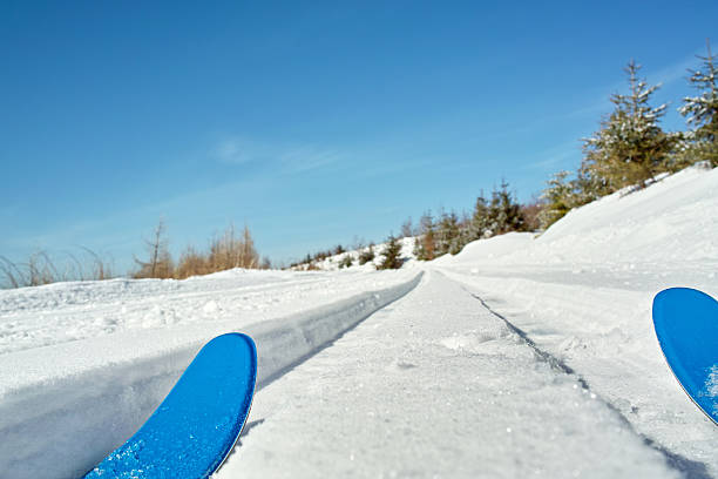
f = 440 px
The distance from the camera to the ski located at [690, 343] is 25.2 centimeters.
The distance from the camera to the surface at [136, 372] is 25.2 centimeters.
The distance from the camera to the surface at [12, 407] is 23.9 centimeters.
The distance from the camera to the surface at [678, 336] is 25.3 centimeters.
The distance from the camera to the surface at [697, 317] is 25.5 centimeters.
A straight line from the surface at [12, 407] to the ski located at [690, 343] would be 38.1 centimeters long.
From the surface at [136, 372] to the surface at [678, 336] it is 31.3 centimeters.
